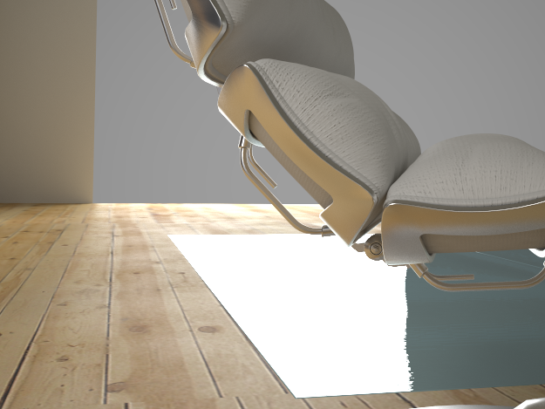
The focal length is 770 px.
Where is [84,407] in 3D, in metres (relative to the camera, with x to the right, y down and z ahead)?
(-0.25, 0.26, 1.04)

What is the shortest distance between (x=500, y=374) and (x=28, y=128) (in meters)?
5.15

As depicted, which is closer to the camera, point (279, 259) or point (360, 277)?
point (360, 277)

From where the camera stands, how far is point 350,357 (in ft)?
4.32

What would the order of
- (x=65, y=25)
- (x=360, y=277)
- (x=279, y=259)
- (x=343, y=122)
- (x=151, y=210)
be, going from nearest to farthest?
(x=343, y=122)
(x=360, y=277)
(x=279, y=259)
(x=151, y=210)
(x=65, y=25)

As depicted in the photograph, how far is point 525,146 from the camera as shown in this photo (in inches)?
19.0

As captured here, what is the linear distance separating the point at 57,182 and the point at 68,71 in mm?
844

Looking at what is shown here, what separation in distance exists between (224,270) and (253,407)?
130cm

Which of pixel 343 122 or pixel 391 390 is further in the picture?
pixel 391 390

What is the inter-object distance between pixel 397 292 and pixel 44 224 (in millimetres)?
2441

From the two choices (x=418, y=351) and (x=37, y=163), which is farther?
(x=37, y=163)

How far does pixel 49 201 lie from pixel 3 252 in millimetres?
3224

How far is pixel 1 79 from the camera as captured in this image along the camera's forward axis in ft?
18.9

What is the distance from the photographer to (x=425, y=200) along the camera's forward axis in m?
0.46

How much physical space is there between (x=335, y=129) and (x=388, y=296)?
1.49m

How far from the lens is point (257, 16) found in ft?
1.66

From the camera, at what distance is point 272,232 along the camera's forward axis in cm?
366

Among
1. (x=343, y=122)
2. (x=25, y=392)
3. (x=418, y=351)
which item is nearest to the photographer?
(x=343, y=122)

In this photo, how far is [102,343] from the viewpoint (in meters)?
1.40

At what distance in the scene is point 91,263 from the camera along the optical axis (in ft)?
8.09

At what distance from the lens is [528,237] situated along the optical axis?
0.47 meters

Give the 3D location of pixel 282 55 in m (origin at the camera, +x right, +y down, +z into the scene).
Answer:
(0.01, -0.12, 0.62)

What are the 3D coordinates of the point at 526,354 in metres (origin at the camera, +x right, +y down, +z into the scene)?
(0.44, 0.26, 1.34)
